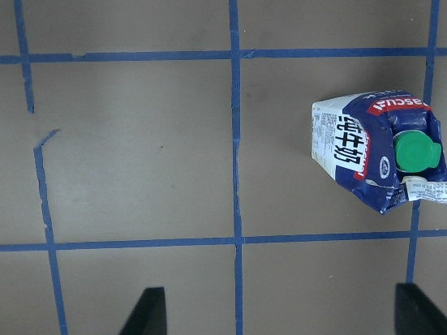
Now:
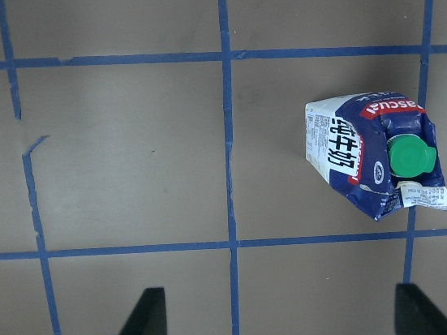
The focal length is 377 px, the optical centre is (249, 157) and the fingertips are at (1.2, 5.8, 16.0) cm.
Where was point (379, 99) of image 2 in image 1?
[385, 96]
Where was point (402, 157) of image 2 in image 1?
[408, 153]
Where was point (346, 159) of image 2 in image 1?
[353, 155]
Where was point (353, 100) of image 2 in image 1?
[360, 98]
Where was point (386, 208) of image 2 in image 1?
[391, 202]
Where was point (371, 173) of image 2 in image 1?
[377, 168]
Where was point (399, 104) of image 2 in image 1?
[405, 101]
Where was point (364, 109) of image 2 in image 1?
[371, 105]
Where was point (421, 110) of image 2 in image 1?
[427, 108]
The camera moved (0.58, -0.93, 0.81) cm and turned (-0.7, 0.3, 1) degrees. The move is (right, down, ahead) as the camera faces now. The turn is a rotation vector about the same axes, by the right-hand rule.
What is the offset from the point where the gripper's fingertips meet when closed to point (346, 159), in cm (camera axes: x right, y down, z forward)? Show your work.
Match in image 1: (353, 155)
Lens distortion: small
With the camera's turn undone = (353, 155) rotated by (0.7, -0.3, -1) degrees = (351, 149)
Parallax in y = 149 - 159 = -10 px
Pixels from centre = 149 - 157 = -8 px
Depth = (focal length × move down - pixels from centre × move ahead) / parallax = (377 × (-0.93) - (-8) × 0.81) / (-10) = (-350.61 - (-6.48)) / (-10) = -344.13 / (-10) = 34.4 cm
Right of the camera = (x - centre x) × depth / focal length = (346 - 249) × 34.4 / 377 = 8.9 cm
Down from the camera = (y - centre y) × depth / focal length = (159 - 157) × 34.4 / 377 = 0.2 cm
Offset = (right, down, depth) - fingertips = (8.9, 0.2, 34.4) - (1.2, 5.8, 16.0) = (7.7, -5.6, 18.4) cm
If I closed now, would that point be between the fingertips? no
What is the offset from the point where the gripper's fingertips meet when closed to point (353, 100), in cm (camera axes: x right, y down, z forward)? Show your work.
Match in image 1: (360, 98)
Lens distortion: small
With the camera's turn undone = (360, 98) rotated by (0.7, -0.3, -1) degrees = (357, 91)
Parallax in y = 91 - 100 = -9 px, too small to triangulate
Depth by eye ≈ 33.7 cm
Right of the camera = (x - centre x) × depth / focal length = (353 - 249) × 33.7 / 377 = 9.3 cm
Down from the camera = (y - centre y) × depth / focal length = (100 - 157) × 33.7 / 377 = -5.1 cm
Offset = (right, down, depth) - fingertips = (9.3, -5.1, 33.7) - (1.2, 5.8, 16.0) = (8.1, -10.9, 17.7) cm
If I closed now, would that point be between the fingertips? no
